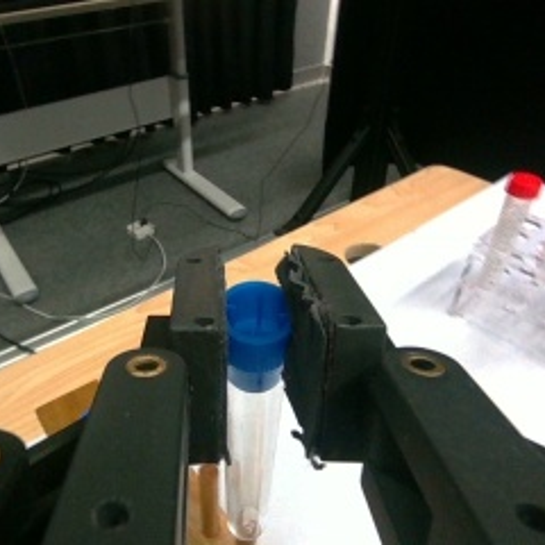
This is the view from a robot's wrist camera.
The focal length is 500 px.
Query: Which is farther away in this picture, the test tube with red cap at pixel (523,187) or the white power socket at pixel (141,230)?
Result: The white power socket
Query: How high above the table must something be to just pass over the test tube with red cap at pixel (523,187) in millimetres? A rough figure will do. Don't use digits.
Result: One hundred thirty millimetres
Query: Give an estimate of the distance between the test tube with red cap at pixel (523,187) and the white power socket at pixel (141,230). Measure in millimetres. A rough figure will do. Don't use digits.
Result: One thousand three hundred sixty-nine millimetres
